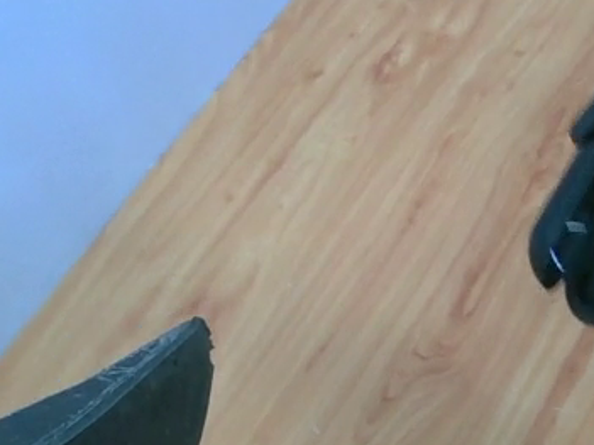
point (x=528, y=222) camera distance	563 millimeters
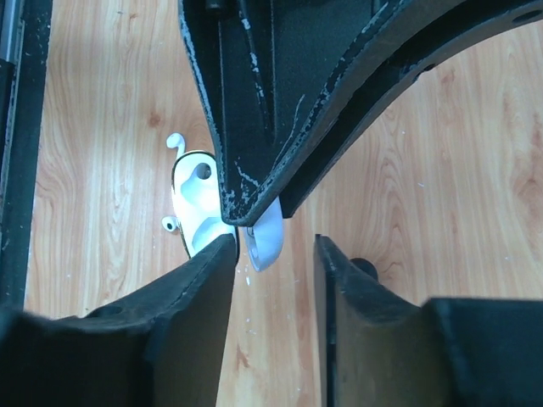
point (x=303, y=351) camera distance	361 millimeters
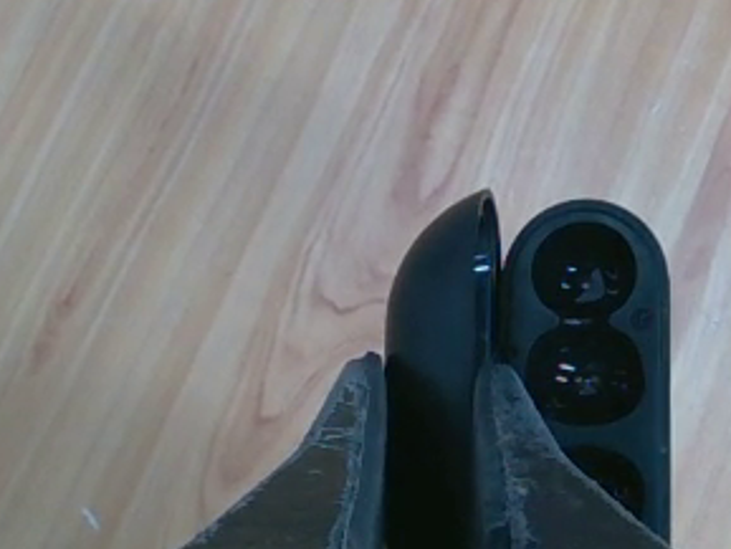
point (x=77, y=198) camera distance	337 millimeters
